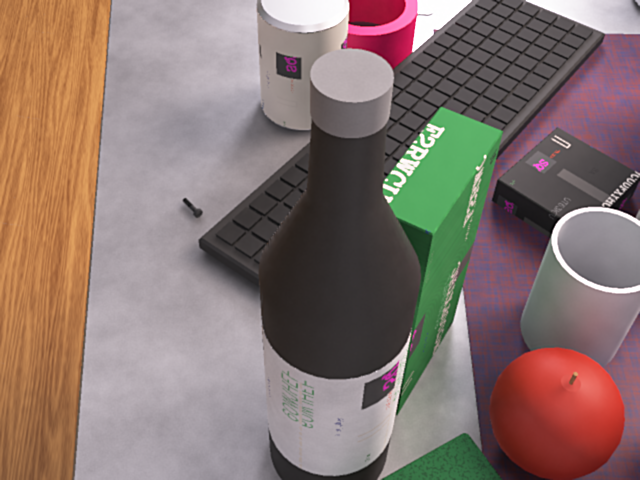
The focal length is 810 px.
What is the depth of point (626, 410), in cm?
54.2
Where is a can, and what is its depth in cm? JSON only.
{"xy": [295, 53], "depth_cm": 64.3}
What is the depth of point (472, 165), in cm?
42.4
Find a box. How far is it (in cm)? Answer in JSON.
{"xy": [563, 182], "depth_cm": 63.8}
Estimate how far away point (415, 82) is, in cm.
72.7
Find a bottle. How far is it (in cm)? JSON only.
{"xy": [338, 287], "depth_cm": 34.4}
